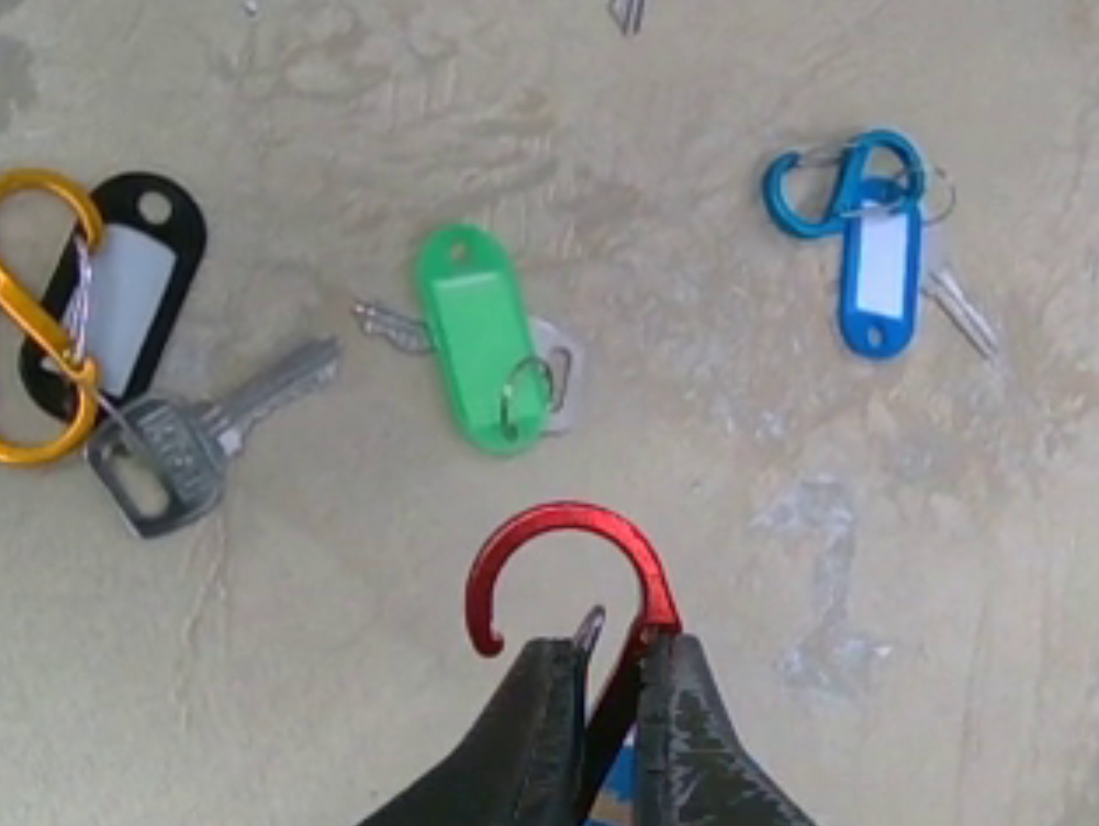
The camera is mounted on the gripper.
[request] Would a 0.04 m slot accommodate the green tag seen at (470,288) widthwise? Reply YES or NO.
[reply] YES
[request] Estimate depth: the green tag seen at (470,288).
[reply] 0.284 m
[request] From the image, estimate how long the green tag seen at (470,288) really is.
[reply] 0.048 m
